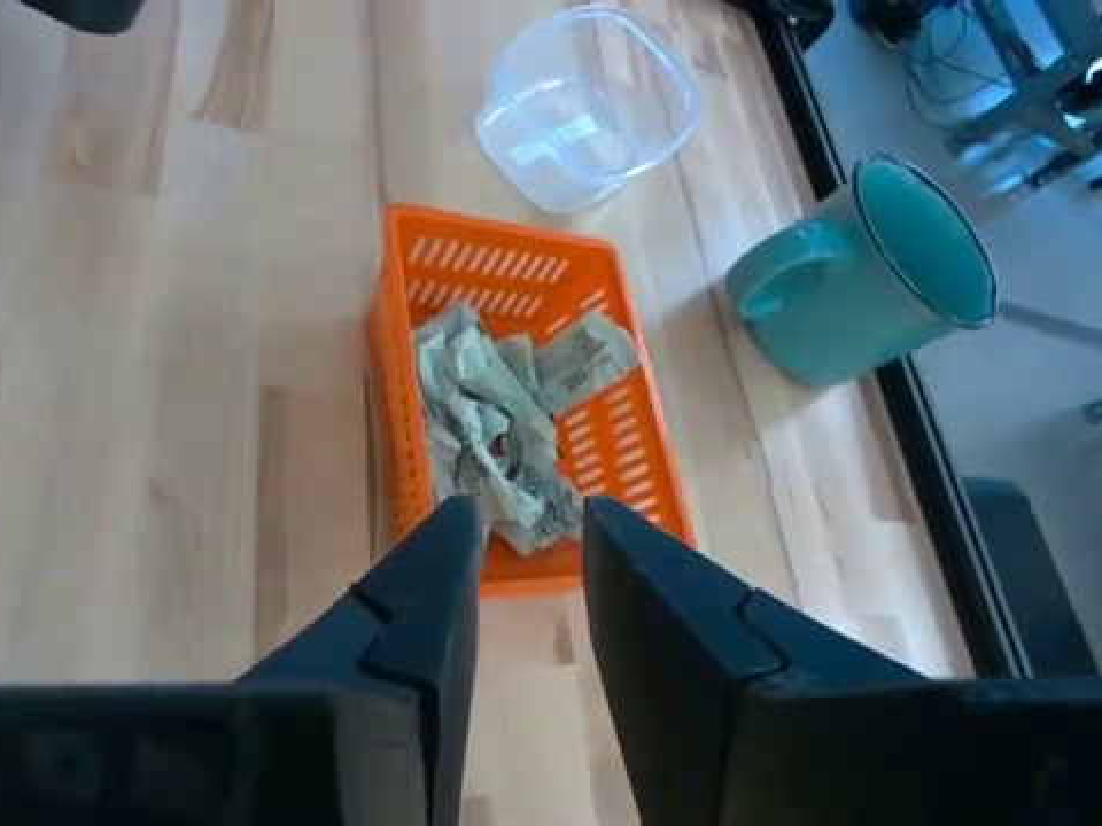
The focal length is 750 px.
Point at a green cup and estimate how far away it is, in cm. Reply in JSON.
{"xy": [871, 278], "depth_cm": 38.0}
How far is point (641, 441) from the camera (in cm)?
31.0
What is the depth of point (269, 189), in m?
0.33
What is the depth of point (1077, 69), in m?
2.68
